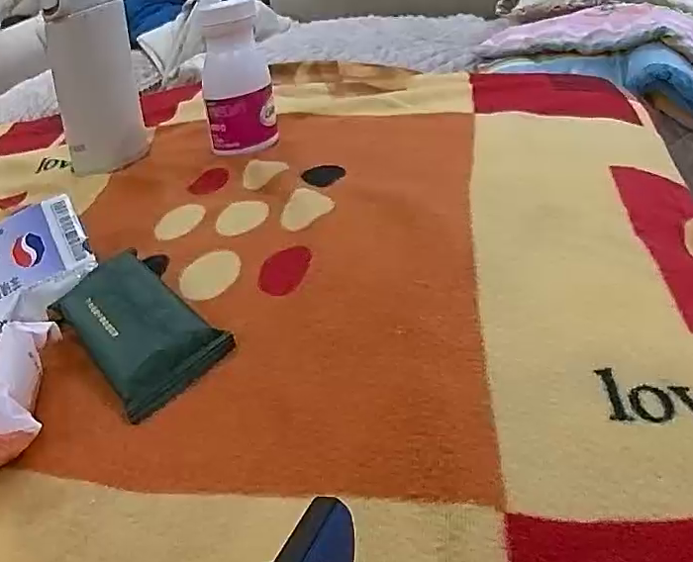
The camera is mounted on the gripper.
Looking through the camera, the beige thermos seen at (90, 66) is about 40.3 cm away.
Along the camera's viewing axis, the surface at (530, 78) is 50.4 cm out.
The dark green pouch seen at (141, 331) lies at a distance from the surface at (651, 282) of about 21.1 cm.
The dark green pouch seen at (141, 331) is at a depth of 23.7 cm.
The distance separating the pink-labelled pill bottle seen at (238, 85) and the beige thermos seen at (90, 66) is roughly 11.9 cm.
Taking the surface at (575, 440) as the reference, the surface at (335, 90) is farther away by 35.0 cm.
